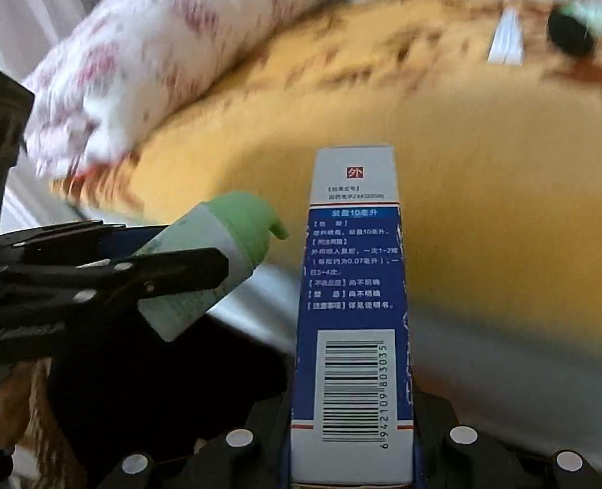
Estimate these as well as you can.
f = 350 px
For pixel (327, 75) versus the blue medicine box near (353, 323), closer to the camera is the blue medicine box near (353, 323).
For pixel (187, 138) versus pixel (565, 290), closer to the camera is pixel (565, 290).
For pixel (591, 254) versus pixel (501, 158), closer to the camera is pixel (591, 254).
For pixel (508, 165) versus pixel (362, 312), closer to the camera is pixel (362, 312).
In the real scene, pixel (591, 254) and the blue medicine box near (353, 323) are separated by 11 centimeters, point to point.
